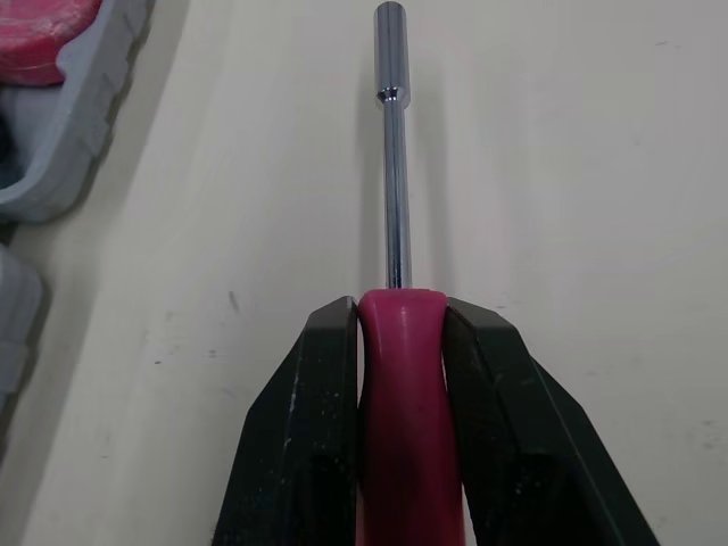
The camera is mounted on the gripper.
Input: Find the distance between the point at column 109, row 36 and the camera. Give it in inches.
Output: 5.7 in
Input: distance camera the point at column 99, row 271
Give it in inches.
Output: 5.4 in
Input: At what distance from the camera does the point at column 181, row 270 appear, in inches?
Output: 5.4 in
Input: how far past the point at column 514, row 360 is the point at column 81, row 125, depth-wise
Give it in inches.
Output: 2.6 in
Input: Need depth of the point at column 380, row 21 from the camera. Give it in inches.
Output: 4.9 in
Input: Determine whether the point at column 113, row 369 is located at a distance greater than 7 in from the camera.
Output: no
Input: In three-dimensional space, how far apart are the point at column 99, row 271 and the point at column 81, row 125, in inches?
Output: 1.8 in
Input: Next, the distance between the point at column 514, row 360 and the point at column 113, row 369. Give it in inches.
Output: 4.4 in
